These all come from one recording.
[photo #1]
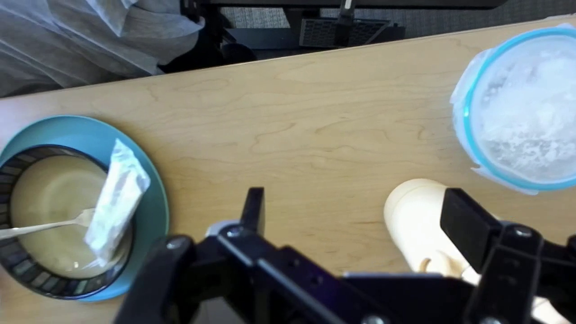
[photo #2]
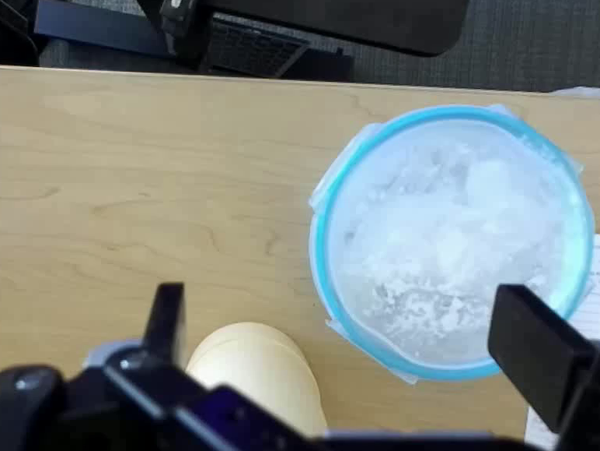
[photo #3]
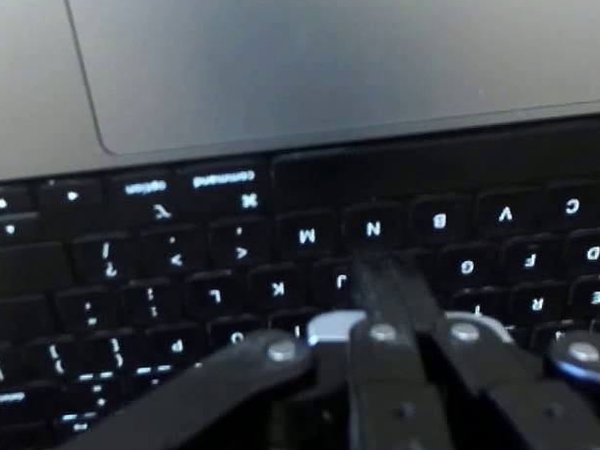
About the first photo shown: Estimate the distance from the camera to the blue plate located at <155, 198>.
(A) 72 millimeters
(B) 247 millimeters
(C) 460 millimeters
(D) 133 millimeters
(C)
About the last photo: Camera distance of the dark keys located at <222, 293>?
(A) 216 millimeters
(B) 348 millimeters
(A)
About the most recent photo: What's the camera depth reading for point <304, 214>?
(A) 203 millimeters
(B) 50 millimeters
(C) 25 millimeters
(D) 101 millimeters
(A)
